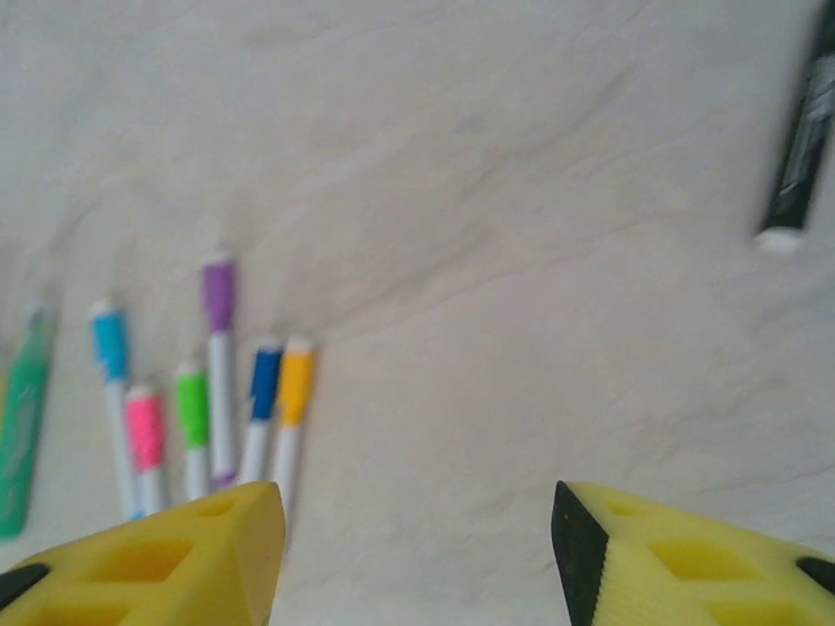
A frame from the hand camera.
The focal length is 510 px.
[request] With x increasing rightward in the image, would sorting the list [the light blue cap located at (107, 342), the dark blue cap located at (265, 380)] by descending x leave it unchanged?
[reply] No.
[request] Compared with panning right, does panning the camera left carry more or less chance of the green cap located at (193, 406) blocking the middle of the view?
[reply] More.
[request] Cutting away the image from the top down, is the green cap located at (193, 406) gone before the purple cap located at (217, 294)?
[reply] No.
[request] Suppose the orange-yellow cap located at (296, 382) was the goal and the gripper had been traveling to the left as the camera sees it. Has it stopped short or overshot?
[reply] Stopped short.
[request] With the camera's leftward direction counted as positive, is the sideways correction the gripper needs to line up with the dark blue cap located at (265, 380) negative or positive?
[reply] Positive.
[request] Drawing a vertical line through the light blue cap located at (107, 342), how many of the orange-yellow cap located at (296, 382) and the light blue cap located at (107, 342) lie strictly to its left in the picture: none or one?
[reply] None.
